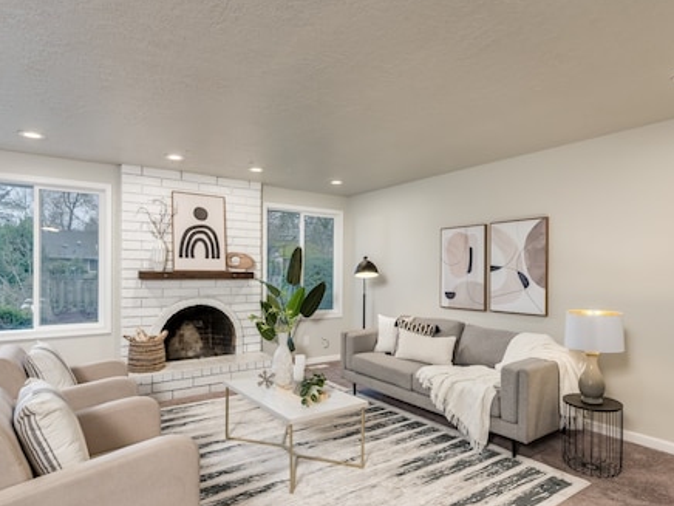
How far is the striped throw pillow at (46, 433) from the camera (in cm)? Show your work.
Edge pixels: (27, 379), (63, 469)
Real span ≈ 37.6 cm
Span in the image = √((63 − 27)² + (469 − 379)²) = 97 px
Focal length ≈ 410 px
Distance from the camera = focal length × real span ÷ span in the image = 410 × 37.6 ÷ 97 = 158.9 cm
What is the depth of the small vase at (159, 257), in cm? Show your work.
Edge pixels: (159, 239), (159, 271)
Real span ≈ 35.6 cm
Span in the image = 271 − 239 = 32 px
Distance from the camera = focal length × real span ÷ span in the image = 410 × 35.6 ÷ 32 = 456.1 cm
